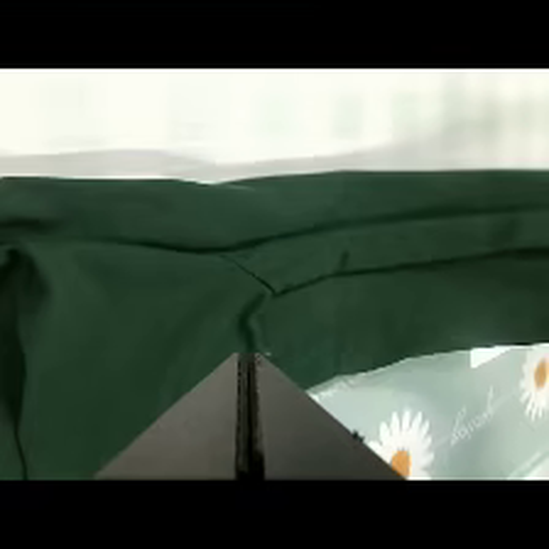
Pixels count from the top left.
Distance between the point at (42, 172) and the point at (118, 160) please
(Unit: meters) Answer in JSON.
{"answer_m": 0.044}
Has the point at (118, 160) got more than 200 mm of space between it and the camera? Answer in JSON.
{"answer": true}
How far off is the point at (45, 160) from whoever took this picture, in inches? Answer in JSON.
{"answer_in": 12.0}
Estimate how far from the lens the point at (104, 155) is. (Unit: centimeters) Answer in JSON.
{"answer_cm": 32.5}
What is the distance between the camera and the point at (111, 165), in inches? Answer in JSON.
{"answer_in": 12.9}
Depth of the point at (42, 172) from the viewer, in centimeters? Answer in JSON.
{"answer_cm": 30.3}
